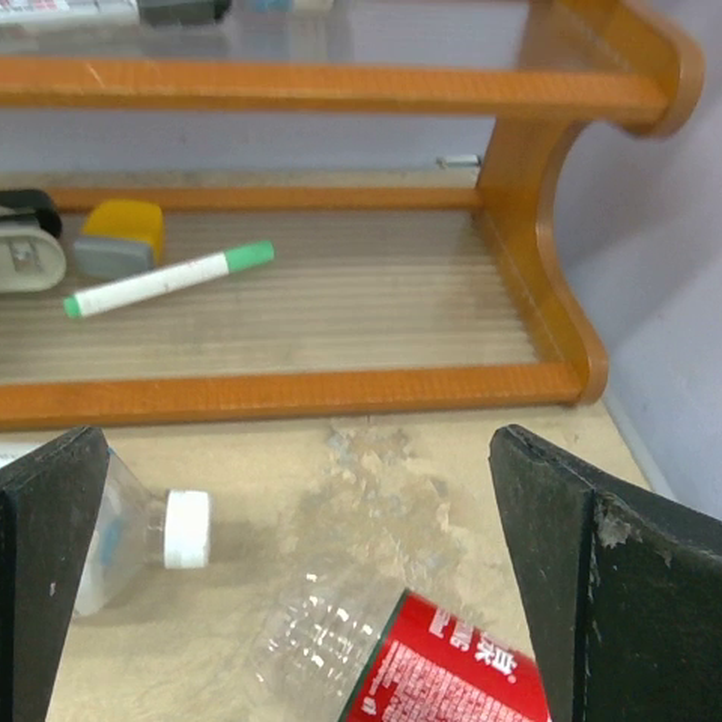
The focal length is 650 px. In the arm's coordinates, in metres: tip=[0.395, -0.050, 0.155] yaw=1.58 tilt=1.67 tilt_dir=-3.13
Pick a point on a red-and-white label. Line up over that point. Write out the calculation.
Red-and-white label: at (444, 676)
Going straight down, the gripper lands at: (285, 607)
Offset right in the picture ≈ 0.048 m
Offset up in the picture ≈ -0.022 m
Picture right, in the arm's axes = (cos(yaw), sin(yaw)) = (cos(1.58), sin(1.58)) = (-0.009, 1.000)
Picture up, in the arm's axes = (-sin(yaw), cos(yaw)) = (-1.000, -0.009)
Move = offset right × picture right + offset up × picture up = 0.048 × (-0.009, 1.000) + (-0.022) × (-1.000, -0.009) = (0.022, 0.048) m
Target = tip + move = (0.395, -0.050) + (0.022, 0.048) = (0.417, -0.002) m
Distance to move = √(0.022² + 0.048²) = 0.053 m
Lined up already (within 0.02 m)? 0.053 ≥ 0.02, so no
